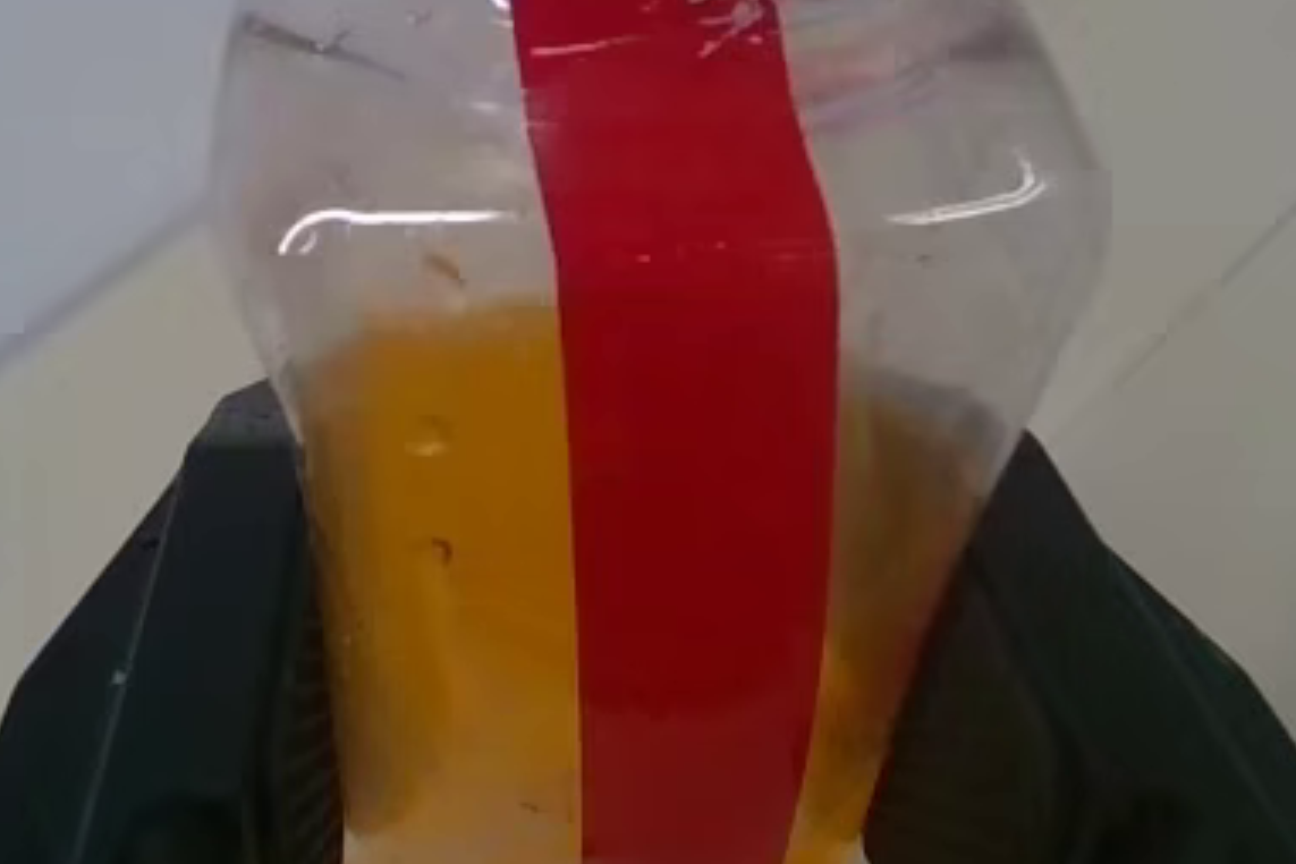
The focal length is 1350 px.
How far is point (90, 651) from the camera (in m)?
0.06
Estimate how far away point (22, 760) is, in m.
0.06
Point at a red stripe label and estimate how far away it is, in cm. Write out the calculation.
Position in the image: (658, 535)
Edge pixels: (572, 506), (830, 494)
Size in the image = √((830 − 572)² + (506 − 494)²) = 258 px
True size ≈ 1.2 cm
Distance from the camera = focal length × true size / size in the image = 1350 × 1.2 / 258 = 6.3 cm
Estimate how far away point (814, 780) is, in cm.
7.0
